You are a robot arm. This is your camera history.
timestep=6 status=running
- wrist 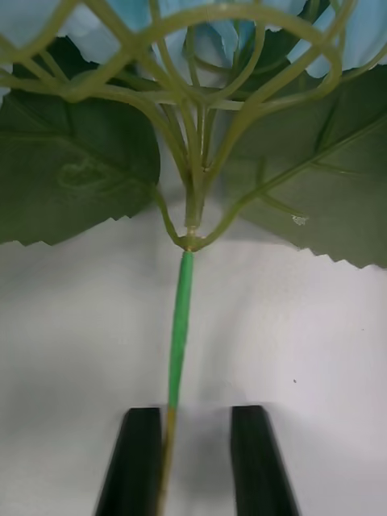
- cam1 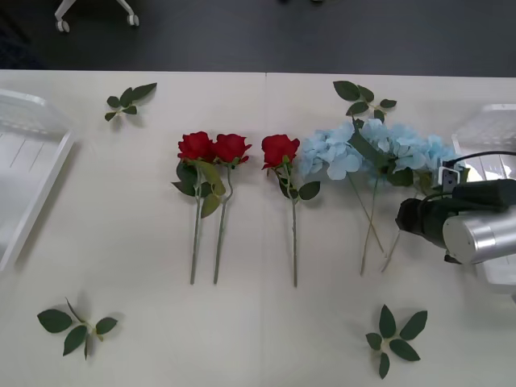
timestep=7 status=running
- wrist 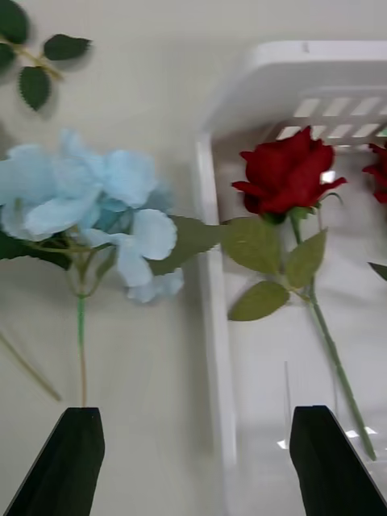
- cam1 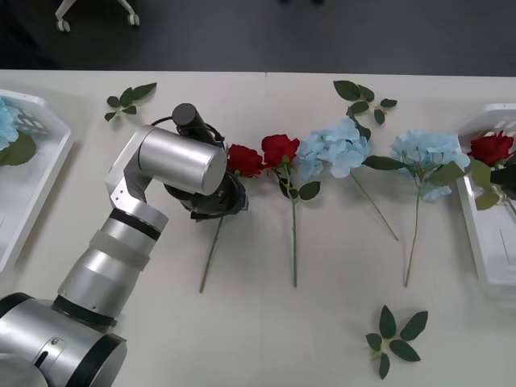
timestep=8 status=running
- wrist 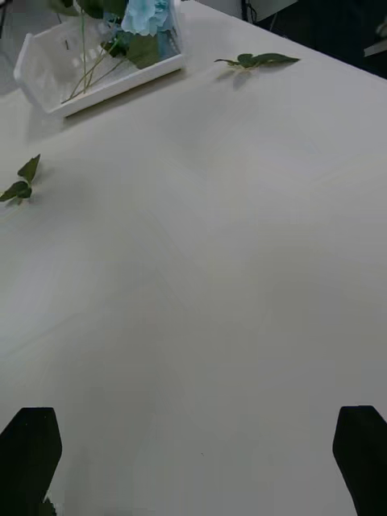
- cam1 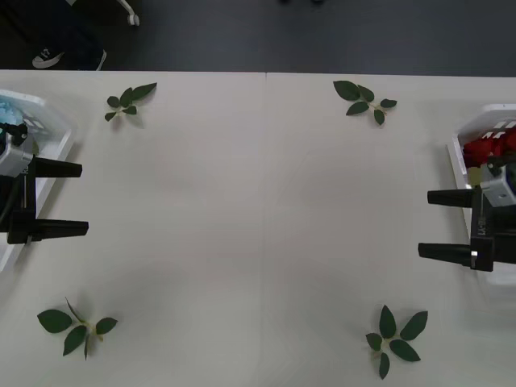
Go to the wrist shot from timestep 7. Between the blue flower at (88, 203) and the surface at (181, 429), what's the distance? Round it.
Roughly 23 centimeters in a straight line.
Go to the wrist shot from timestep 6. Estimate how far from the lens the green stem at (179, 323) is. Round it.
That's 10 centimeters.
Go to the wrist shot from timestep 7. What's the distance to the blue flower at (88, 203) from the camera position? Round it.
19 centimeters, roughly.
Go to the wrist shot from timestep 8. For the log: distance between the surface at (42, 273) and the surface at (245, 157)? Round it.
Estimated: 35 centimeters.
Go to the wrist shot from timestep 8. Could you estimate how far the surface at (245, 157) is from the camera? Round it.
Its depth is about 48 centimeters.
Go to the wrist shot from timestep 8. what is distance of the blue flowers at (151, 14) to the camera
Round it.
Depth: 64 centimeters.
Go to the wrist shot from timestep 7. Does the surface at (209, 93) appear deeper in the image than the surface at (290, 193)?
yes
